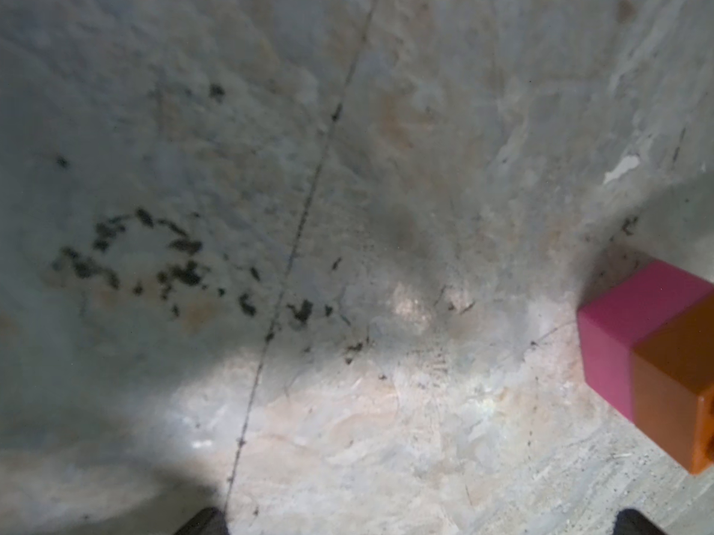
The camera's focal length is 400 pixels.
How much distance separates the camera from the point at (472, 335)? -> ~104 millimeters
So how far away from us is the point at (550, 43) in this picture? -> ~81 millimeters
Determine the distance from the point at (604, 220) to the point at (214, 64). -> ~96 millimeters
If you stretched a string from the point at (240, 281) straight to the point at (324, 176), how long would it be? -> ~25 millimeters
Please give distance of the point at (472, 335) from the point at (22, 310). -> ~90 millimeters
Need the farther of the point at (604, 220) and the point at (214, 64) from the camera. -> the point at (604, 220)
